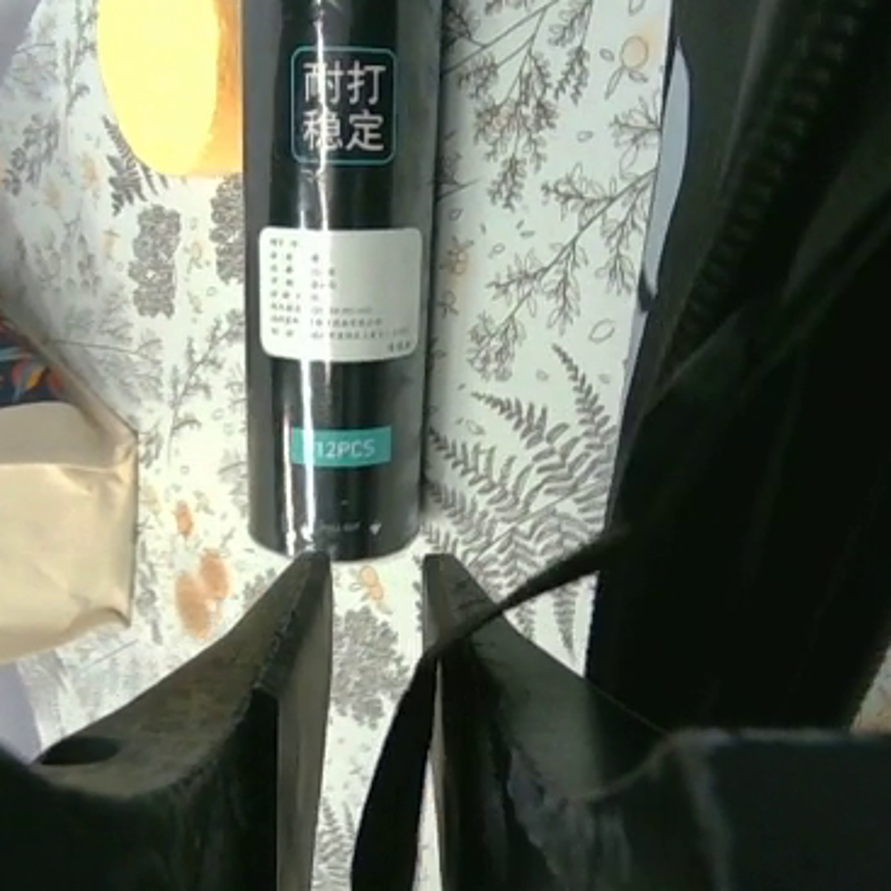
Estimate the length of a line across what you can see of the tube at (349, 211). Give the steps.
Actual span ≈ 6.2 cm
Edges: (246, 211), (430, 211)
Span in the image = 430 - 246 = 184 px
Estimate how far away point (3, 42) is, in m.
0.60
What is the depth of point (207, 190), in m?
0.46
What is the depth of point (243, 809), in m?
0.08
